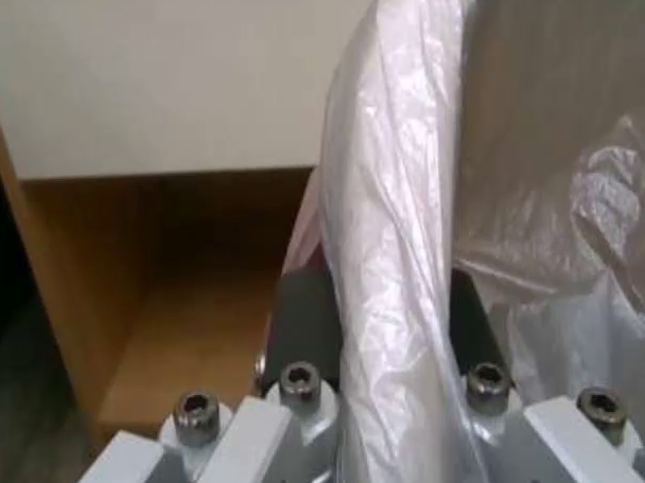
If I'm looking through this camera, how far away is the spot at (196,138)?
That's 14.5 inches.

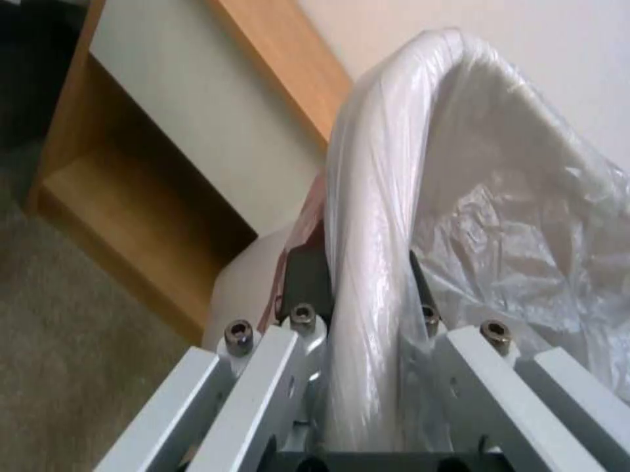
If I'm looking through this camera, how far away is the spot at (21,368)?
That's 17.6 inches.

